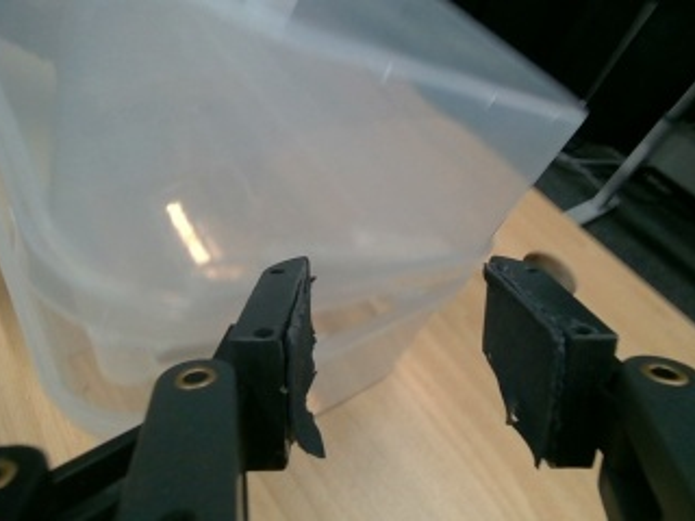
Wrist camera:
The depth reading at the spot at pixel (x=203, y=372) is 7 cm.
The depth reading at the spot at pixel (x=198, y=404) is 6 cm.
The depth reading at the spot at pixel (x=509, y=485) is 27 cm.
